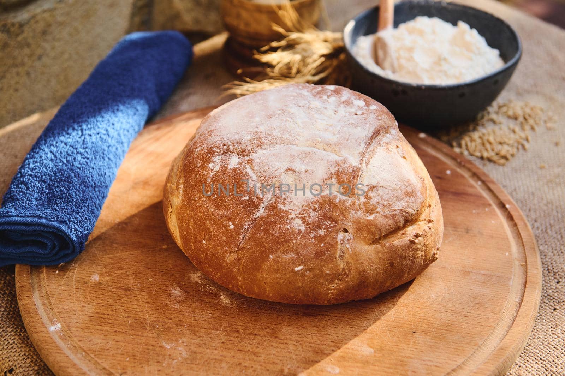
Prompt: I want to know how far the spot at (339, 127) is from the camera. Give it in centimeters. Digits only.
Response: 47.9

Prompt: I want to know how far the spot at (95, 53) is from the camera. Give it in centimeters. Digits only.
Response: 78.6

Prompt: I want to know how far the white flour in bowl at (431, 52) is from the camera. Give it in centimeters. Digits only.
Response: 61.0

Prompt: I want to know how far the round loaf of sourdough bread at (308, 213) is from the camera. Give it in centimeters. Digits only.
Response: 43.6

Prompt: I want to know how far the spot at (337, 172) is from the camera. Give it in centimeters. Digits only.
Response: 45.0

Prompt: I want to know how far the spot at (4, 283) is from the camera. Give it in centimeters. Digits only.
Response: 48.9

